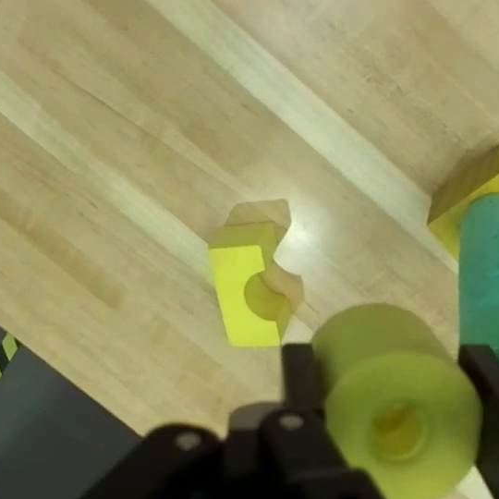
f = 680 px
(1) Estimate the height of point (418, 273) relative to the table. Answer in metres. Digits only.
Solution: 0.000
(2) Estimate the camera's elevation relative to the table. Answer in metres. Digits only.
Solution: 0.409
